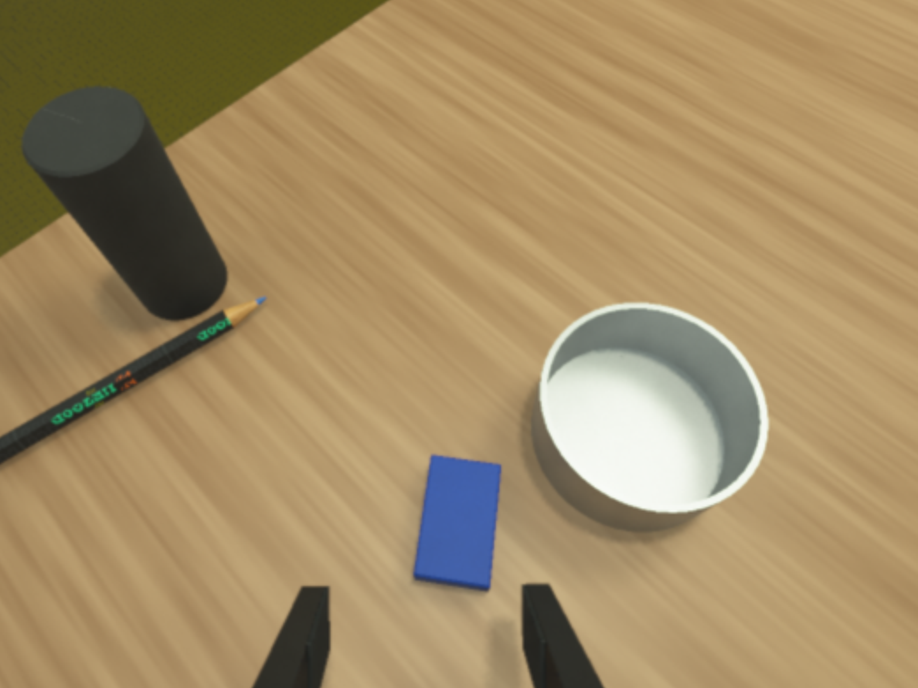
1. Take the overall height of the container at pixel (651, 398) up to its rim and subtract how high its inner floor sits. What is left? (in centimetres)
2.7 centimeters
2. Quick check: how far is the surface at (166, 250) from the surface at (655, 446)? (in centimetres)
16.6 centimeters
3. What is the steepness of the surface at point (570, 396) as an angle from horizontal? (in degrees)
0°
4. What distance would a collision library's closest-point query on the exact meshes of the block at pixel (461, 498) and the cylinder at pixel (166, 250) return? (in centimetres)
9.9 centimeters
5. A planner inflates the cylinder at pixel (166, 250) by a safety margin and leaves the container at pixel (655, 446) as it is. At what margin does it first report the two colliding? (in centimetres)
11.9 centimeters
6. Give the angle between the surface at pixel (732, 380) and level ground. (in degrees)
90°
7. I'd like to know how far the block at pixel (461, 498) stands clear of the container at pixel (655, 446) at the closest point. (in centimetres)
1.3 centimeters
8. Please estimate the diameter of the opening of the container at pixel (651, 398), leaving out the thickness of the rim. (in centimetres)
5.9 centimeters
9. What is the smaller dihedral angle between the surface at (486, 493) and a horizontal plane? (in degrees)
0°
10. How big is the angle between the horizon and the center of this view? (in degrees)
64°
